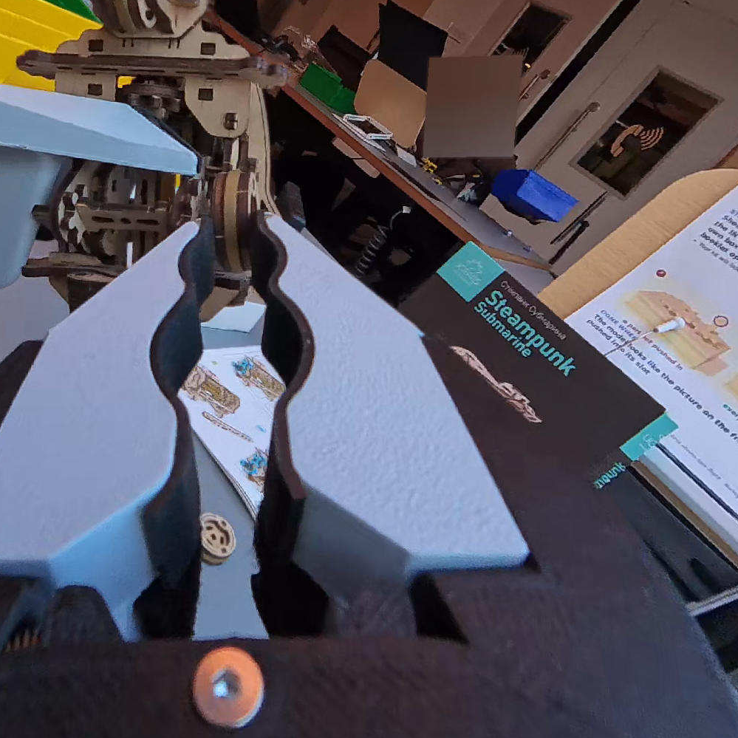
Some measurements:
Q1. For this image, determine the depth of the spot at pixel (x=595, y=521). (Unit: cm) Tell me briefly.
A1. Around 7.9 centimeters.

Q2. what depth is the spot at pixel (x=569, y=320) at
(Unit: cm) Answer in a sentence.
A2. The spot at pixel (x=569, y=320) sits about 55.0 centimeters away.

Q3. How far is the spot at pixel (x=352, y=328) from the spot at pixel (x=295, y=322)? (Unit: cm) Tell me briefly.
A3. About 0.9 centimeters apart.

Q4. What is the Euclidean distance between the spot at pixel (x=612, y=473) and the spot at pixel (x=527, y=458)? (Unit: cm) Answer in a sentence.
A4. They're about 41.8 centimeters apart.

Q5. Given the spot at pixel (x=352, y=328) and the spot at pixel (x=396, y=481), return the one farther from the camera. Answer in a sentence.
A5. The spot at pixel (x=352, y=328) is more distant.

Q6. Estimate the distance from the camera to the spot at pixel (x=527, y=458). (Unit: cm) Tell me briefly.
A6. Maybe 8.4 centimeters.

